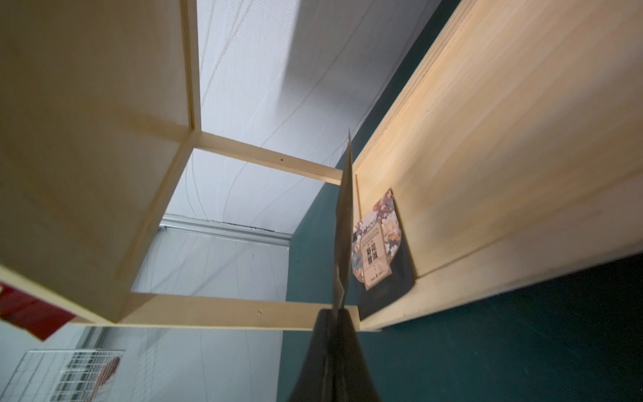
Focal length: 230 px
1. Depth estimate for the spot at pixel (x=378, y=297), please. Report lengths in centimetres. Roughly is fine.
approximately 19 centimetres
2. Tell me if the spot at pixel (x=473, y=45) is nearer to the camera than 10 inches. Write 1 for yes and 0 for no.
1
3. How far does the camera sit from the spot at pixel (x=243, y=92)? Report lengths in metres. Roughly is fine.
approximately 0.34 metres
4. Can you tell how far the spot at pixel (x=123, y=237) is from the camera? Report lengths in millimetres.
approximately 143 millimetres
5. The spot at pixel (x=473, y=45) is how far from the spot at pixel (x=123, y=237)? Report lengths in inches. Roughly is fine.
approximately 10 inches
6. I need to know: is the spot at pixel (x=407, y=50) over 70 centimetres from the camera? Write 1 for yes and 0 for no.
0
